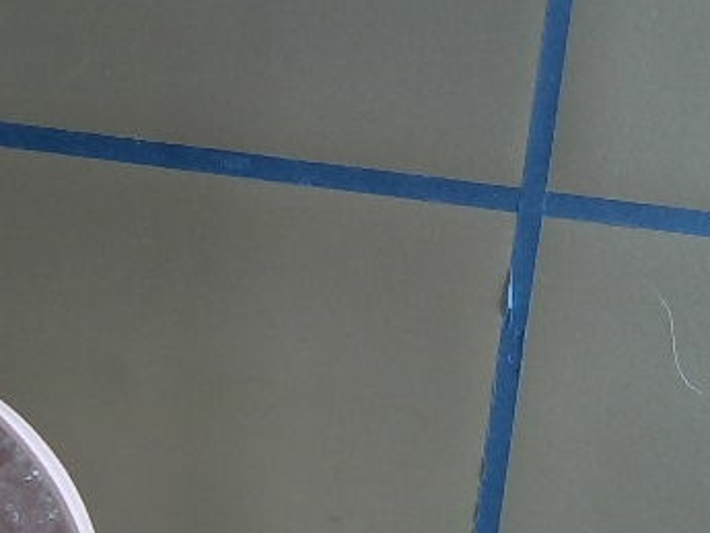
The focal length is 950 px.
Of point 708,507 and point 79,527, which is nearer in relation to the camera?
point 79,527

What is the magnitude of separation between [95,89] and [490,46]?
6.37 inches

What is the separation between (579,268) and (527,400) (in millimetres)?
58

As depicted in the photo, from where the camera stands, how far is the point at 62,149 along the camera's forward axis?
15.33 inches

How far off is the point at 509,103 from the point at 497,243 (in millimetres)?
57

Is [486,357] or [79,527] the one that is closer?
[79,527]

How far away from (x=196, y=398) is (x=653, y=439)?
0.189 meters

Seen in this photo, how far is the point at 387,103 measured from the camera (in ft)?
1.295

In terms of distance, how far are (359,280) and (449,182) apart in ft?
0.179

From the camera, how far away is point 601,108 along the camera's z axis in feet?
1.306

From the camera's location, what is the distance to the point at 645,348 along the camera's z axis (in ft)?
1.294

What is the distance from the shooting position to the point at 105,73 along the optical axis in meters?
0.391

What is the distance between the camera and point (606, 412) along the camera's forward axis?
0.393 meters

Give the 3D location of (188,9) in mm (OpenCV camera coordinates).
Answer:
(-68, -104, 394)

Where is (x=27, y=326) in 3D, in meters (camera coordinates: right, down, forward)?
(-0.135, 0.024, 0.385)

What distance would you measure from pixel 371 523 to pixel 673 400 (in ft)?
0.441

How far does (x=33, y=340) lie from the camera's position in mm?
385

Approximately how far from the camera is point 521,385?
392mm

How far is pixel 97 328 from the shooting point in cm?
38.6

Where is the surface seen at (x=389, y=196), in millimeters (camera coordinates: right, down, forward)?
(14, -28, 393)

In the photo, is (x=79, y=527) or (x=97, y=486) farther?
(x=97, y=486)
